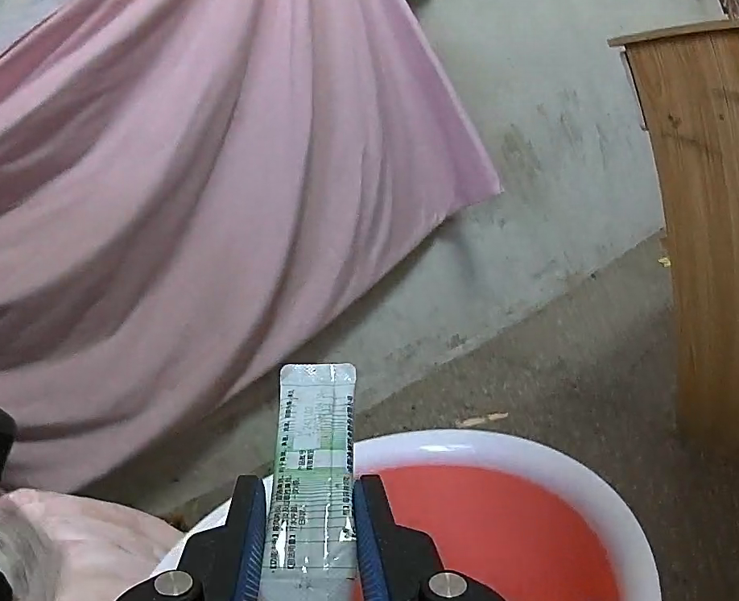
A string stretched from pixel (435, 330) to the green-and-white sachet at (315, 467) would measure 1245 mm.
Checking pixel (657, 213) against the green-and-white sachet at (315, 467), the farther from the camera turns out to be pixel (657, 213).
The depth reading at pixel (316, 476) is 120 mm.
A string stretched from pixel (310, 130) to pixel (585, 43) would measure 1138 mm.
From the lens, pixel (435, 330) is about 1351 mm away.
